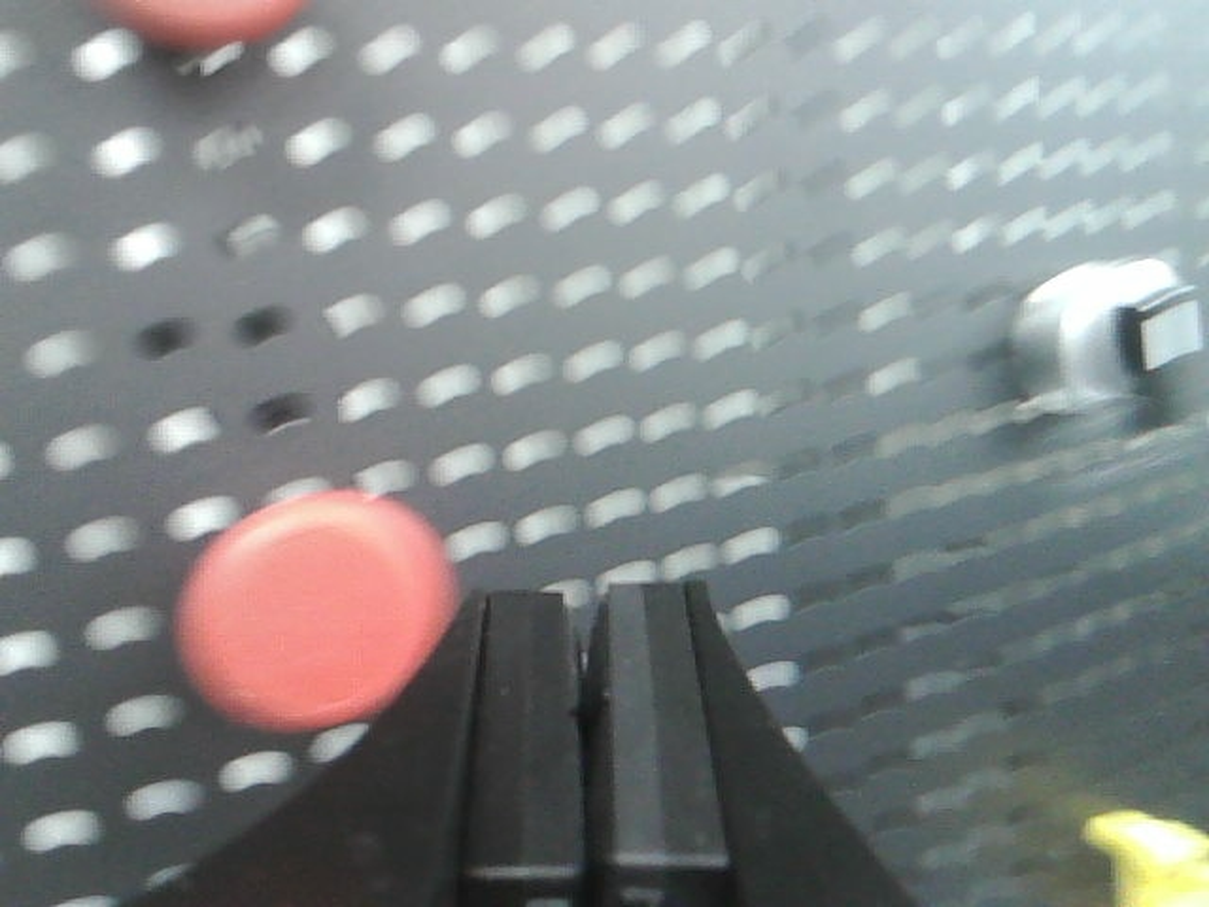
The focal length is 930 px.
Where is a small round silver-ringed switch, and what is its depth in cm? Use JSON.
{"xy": [1107, 341], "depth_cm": 24.1}
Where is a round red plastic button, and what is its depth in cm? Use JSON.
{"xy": [312, 607], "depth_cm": 15.6}
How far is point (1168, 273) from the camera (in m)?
0.244
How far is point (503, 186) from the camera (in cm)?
18.8
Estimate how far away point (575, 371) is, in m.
0.196
